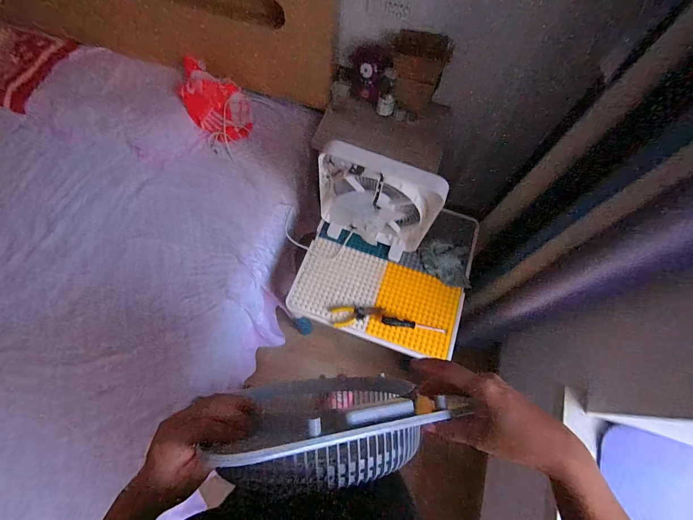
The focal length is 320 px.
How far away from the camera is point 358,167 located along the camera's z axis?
79.7cm

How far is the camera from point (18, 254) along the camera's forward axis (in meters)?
1.006

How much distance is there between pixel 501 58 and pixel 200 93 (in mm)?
1007

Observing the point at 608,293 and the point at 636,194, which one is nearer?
the point at 636,194

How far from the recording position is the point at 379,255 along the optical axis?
104.8cm

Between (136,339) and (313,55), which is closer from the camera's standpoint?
(136,339)

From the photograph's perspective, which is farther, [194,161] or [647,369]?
[194,161]

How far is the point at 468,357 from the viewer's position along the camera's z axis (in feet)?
3.453

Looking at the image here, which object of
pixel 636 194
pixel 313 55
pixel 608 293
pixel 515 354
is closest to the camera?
pixel 636 194

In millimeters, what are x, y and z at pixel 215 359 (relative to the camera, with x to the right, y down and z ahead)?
(-395, 300, 966)

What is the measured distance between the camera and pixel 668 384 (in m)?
0.682

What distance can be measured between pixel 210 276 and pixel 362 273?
48.5cm

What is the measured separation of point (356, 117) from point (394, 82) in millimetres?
173

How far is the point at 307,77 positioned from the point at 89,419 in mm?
1258

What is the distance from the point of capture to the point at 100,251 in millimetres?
1052

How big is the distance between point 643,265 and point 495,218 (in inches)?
15.28

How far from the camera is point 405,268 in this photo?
40.57 inches

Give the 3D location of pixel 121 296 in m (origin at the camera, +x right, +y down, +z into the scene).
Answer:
(-0.707, 0.115, 1.006)

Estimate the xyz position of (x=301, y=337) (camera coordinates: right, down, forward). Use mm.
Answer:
(-195, 334, 1385)

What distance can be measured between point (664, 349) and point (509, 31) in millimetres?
861

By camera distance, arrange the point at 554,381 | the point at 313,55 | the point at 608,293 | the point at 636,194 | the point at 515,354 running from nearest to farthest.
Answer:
the point at 636,194 < the point at 608,293 < the point at 554,381 < the point at 515,354 < the point at 313,55

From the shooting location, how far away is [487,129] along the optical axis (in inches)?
38.89

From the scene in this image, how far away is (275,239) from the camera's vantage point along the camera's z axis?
1.116 meters
